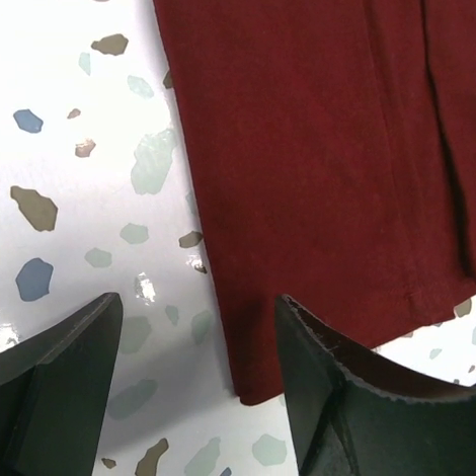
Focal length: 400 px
1. Is the maroon cloth located at (359,122) less than 0.2 metres from where the fingers end? Write 1 for yes and 0 for no.
1
